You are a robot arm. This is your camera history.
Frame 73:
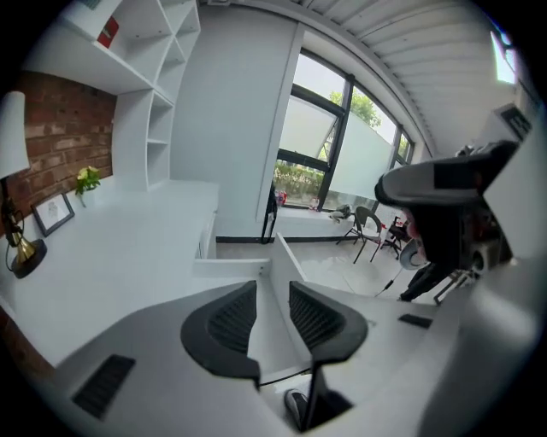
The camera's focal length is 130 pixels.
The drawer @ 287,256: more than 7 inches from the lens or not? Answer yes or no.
yes
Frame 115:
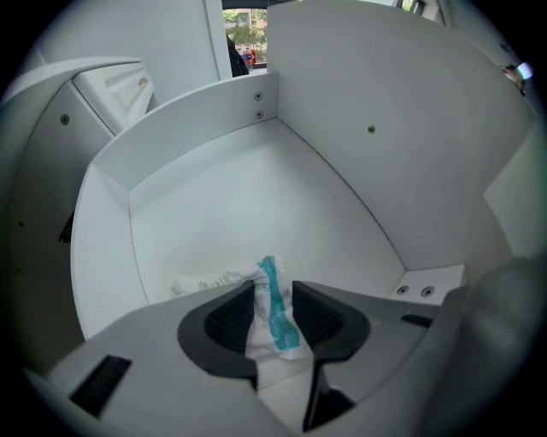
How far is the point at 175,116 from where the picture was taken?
5.3 inches
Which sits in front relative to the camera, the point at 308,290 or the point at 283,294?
the point at 308,290
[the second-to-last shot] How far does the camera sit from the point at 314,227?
71.9 inches
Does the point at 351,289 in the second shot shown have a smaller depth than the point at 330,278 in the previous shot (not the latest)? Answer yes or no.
yes
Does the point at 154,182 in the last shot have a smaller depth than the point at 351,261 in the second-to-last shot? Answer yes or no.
yes
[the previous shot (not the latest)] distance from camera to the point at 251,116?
38.0 inches
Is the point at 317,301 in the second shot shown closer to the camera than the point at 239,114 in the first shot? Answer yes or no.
yes
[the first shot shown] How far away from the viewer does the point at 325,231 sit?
76.4 inches
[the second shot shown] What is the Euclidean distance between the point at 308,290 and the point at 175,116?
10.5 inches
